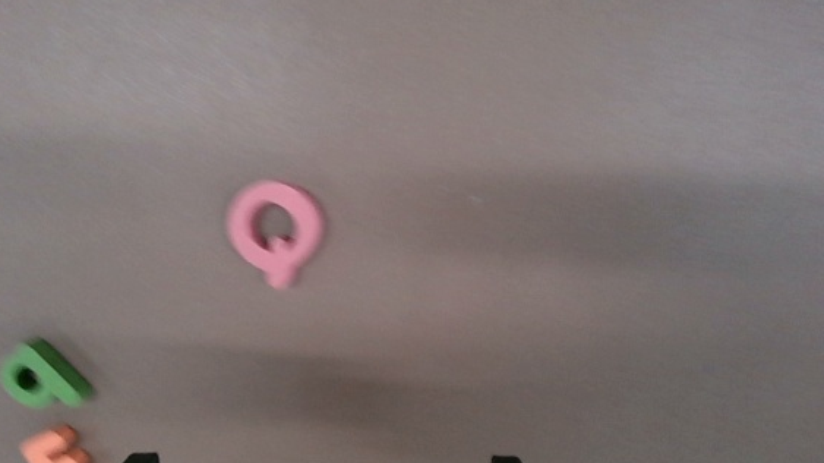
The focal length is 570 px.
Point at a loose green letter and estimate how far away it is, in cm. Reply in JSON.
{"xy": [44, 374], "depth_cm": 23.0}
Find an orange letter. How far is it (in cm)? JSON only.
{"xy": [59, 460], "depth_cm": 24.1}
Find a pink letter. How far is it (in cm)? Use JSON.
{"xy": [275, 230], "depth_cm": 21.6}
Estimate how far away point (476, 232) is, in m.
0.21
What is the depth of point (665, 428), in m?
0.22
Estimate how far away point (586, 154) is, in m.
0.20
